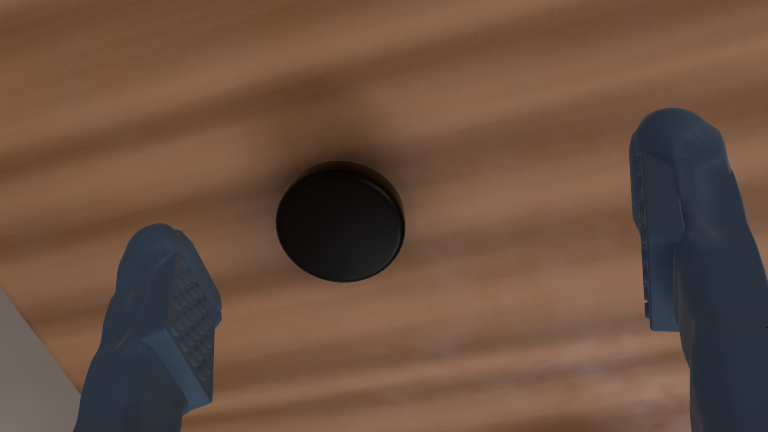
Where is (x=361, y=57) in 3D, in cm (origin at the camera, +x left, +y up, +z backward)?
(1.0, 7.1, -25.6)

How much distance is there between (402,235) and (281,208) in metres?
0.056

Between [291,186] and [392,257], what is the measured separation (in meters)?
0.057

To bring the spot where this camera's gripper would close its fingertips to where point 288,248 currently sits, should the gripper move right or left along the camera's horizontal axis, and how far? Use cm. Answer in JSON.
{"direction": "left", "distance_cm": 4.9}

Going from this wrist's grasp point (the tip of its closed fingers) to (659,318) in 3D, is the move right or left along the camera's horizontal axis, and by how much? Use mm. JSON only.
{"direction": "right", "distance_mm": 43}

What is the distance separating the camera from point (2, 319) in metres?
1.013

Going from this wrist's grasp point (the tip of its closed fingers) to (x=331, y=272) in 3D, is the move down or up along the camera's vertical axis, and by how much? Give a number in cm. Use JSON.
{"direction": "down", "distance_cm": 2.6}

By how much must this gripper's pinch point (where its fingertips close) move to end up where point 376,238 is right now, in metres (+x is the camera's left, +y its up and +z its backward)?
(0.008, -0.009, -0.124)

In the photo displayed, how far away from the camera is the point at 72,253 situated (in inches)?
12.39

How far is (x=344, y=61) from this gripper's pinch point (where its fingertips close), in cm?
14.2

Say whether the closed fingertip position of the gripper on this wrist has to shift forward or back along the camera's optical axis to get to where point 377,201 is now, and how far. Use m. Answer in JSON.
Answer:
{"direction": "forward", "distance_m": 0.115}

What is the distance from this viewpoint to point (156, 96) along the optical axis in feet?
0.881

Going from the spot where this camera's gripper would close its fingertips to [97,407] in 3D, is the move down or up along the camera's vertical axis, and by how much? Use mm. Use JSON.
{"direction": "down", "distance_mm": 31}

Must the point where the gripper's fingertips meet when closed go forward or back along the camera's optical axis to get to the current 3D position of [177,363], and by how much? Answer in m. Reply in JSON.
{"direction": "back", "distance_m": 0.026}

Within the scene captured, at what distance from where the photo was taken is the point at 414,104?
0.265m

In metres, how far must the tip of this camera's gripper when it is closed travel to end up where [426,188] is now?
0.152

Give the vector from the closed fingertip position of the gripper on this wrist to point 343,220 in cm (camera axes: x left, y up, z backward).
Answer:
(2.3, -0.1, -12.0)

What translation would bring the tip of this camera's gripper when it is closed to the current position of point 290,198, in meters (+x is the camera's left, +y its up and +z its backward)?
(0.046, 0.009, -0.116)

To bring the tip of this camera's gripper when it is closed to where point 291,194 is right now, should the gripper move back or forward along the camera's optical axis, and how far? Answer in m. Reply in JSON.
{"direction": "forward", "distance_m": 0.115}

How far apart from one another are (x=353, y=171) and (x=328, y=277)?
5.6cm
